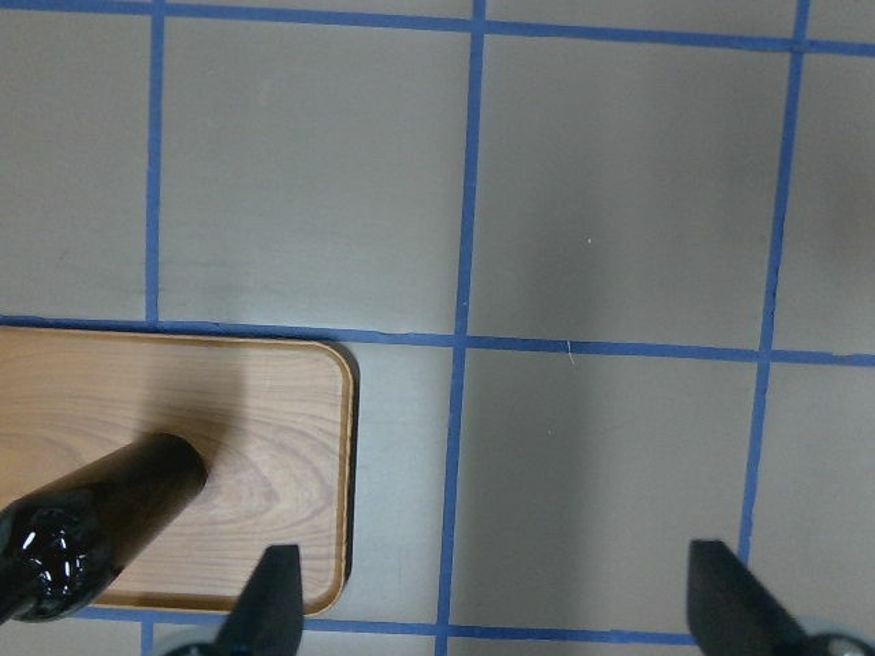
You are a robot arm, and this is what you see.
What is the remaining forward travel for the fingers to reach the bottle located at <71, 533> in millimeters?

about 151 millimeters

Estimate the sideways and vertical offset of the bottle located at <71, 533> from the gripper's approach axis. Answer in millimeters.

200 millimeters to the left, then 63 millimeters down

